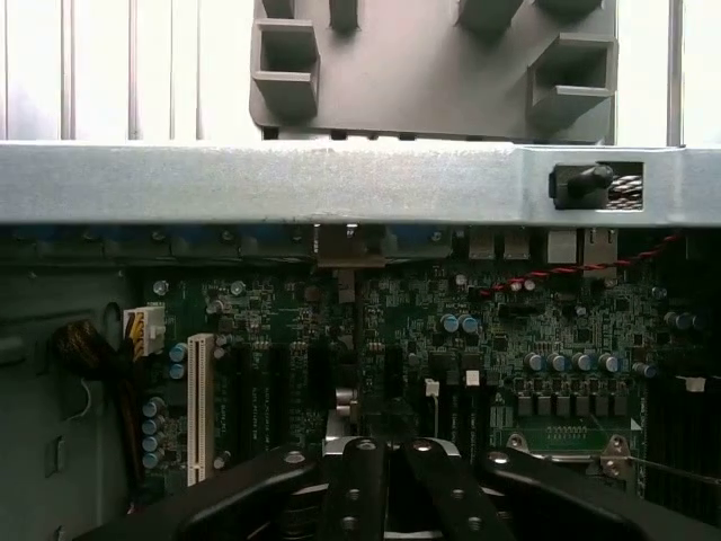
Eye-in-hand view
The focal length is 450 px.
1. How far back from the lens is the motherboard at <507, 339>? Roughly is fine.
0.24 m
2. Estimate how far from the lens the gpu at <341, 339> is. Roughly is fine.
0.24 m
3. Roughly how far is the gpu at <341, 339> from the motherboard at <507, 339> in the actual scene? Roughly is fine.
0.09 m
